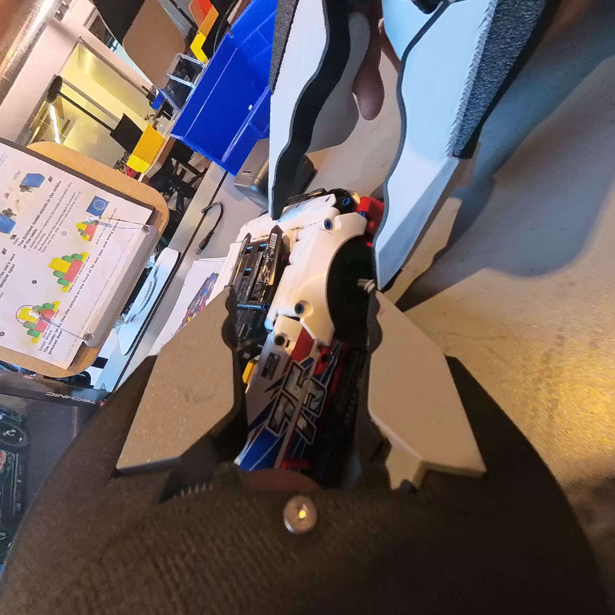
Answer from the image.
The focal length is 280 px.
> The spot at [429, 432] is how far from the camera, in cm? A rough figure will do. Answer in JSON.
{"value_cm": 7}
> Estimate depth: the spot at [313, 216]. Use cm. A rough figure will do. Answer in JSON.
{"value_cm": 16}
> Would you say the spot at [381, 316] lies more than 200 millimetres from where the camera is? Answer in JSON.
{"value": false}
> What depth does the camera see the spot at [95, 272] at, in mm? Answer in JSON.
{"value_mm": 447}
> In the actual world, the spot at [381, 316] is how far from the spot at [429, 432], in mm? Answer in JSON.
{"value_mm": 50}
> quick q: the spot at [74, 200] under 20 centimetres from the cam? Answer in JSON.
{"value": false}
